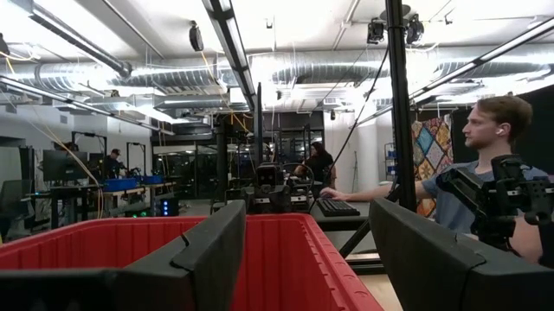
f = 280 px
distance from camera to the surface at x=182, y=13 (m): 3.5
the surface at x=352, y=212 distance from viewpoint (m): 1.3
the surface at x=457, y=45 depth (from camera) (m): 4.2
